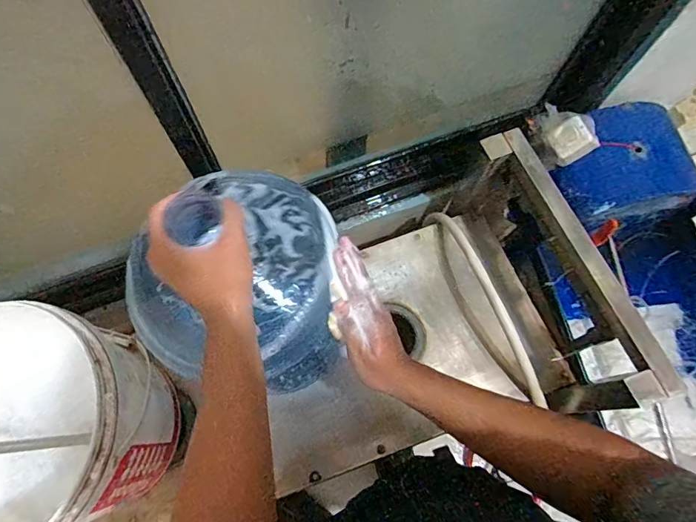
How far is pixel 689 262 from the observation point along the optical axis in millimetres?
850

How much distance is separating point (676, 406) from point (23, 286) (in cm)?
121.3

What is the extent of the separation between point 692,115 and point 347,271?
4.147 ft

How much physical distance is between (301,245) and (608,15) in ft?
2.005

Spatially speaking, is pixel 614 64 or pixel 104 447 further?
pixel 614 64

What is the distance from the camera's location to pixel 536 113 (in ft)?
2.812

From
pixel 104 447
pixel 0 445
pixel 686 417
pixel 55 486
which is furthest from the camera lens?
pixel 686 417

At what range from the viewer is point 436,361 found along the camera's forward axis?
0.814m

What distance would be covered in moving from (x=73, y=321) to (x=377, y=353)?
1.267ft

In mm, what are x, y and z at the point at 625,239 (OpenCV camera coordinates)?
(511, -40, 869)

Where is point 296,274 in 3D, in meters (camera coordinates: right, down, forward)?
(-0.057, 0.015, 0.475)

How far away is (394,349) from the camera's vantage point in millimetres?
510

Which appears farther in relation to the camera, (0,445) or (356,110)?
(356,110)

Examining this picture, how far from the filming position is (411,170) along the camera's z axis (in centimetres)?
95.9

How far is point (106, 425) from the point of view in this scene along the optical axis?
499 millimetres

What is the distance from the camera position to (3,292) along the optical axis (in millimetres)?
707

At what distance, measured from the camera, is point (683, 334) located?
0.883 metres

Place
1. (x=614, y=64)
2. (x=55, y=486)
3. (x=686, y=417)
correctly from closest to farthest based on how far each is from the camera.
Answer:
(x=55, y=486) → (x=614, y=64) → (x=686, y=417)

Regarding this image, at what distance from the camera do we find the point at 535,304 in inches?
32.98

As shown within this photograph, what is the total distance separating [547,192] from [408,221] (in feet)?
1.135

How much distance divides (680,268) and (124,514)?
1.067 metres

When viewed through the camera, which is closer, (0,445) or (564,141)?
(0,445)

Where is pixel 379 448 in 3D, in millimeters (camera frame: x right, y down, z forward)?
(52, 319, 761)
